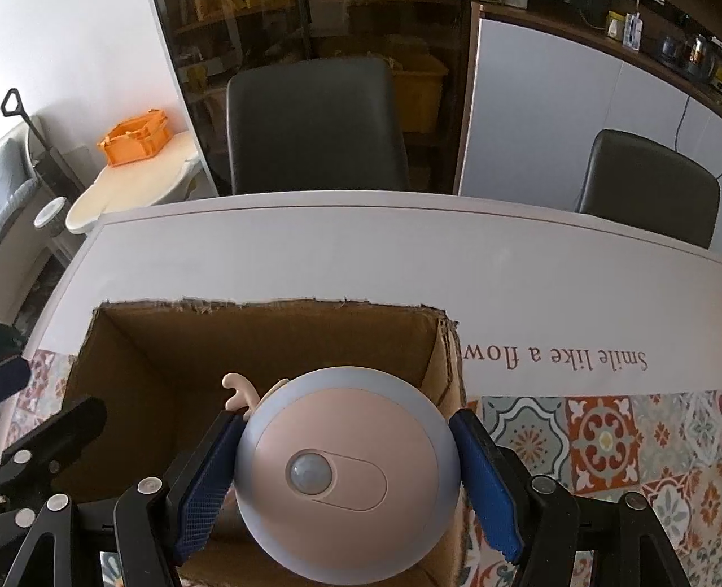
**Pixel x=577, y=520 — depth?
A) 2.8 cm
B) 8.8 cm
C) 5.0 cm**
C

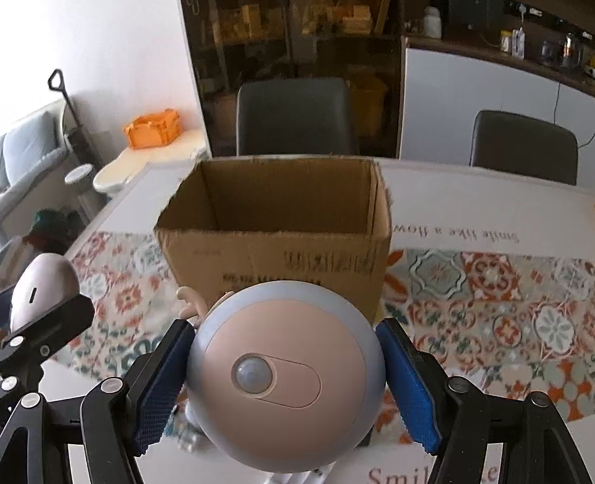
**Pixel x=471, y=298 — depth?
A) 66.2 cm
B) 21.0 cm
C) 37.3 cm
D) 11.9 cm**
C

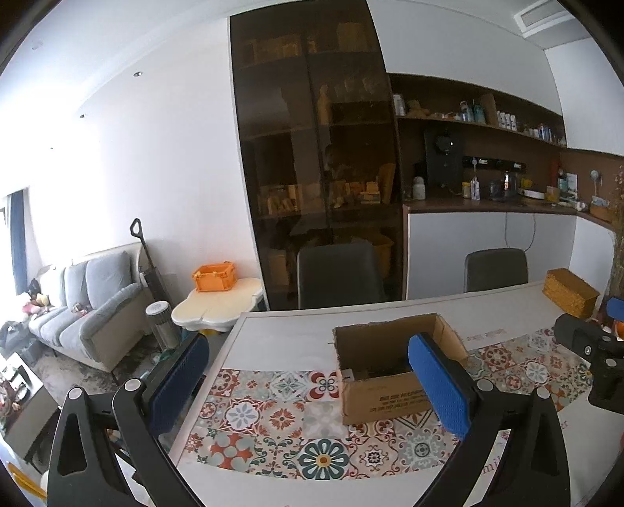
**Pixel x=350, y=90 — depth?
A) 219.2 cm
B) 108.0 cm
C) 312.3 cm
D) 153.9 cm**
B

